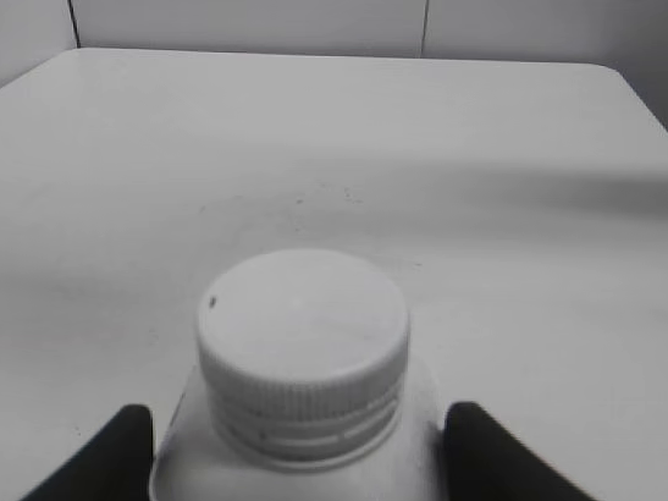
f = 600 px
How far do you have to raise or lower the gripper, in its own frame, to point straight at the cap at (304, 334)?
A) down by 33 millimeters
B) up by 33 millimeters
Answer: B)
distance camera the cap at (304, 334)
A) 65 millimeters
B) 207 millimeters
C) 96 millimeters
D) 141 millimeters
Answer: C)
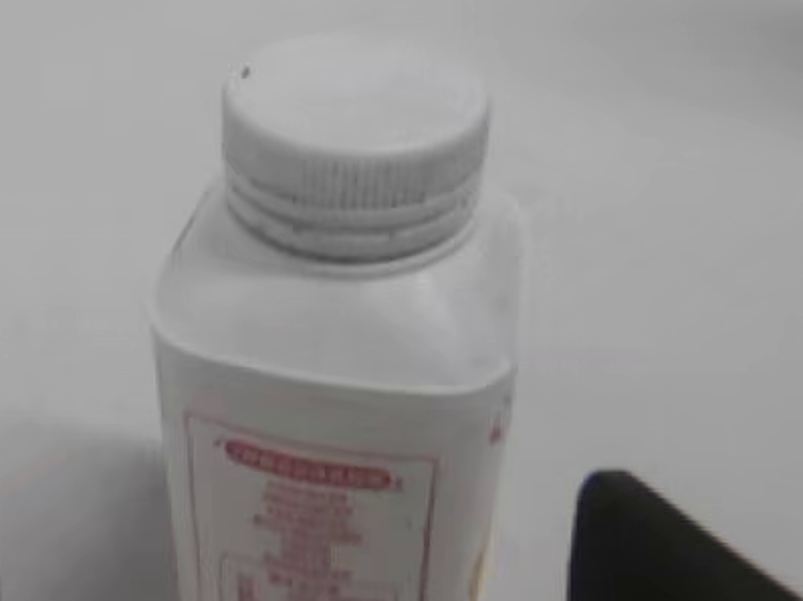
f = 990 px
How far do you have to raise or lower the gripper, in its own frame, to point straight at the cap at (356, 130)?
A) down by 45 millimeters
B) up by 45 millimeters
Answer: B)
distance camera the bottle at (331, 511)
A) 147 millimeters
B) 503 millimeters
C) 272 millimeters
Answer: A)
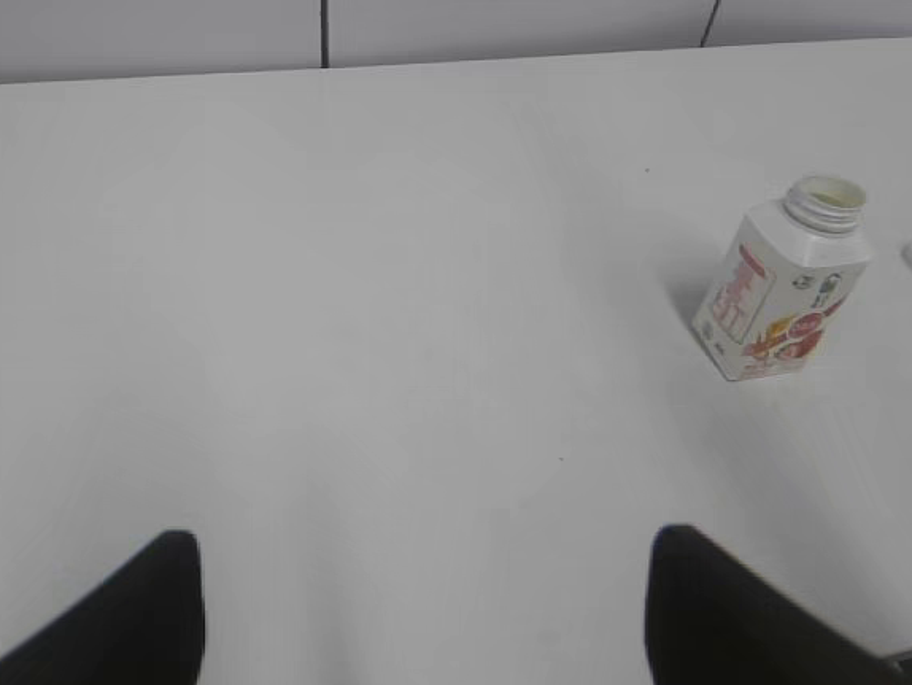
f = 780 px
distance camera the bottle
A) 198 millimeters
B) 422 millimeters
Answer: B)
